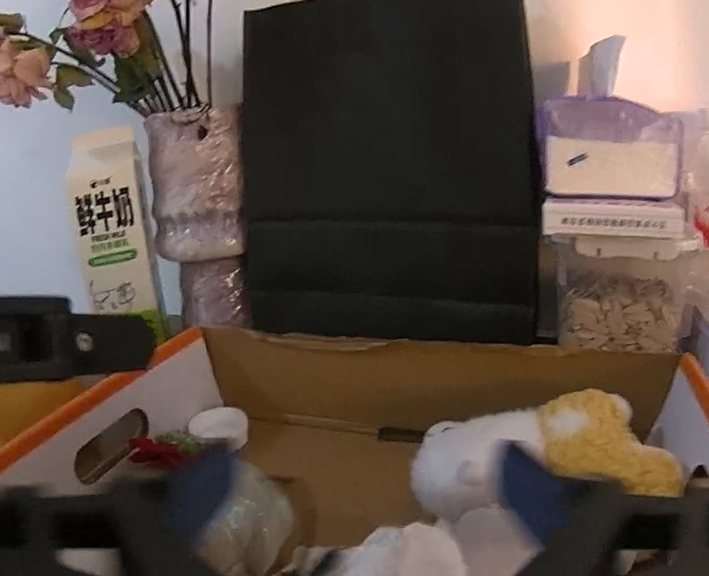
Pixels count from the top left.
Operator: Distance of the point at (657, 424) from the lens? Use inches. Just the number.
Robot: 11.2
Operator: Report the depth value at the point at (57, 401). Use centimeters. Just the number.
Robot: 34.1
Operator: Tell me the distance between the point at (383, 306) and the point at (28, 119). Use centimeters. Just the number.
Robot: 69.3
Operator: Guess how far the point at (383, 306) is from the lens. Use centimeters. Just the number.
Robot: 45.6
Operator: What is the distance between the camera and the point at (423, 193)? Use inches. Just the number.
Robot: 16.4
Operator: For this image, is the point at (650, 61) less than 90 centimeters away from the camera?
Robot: yep
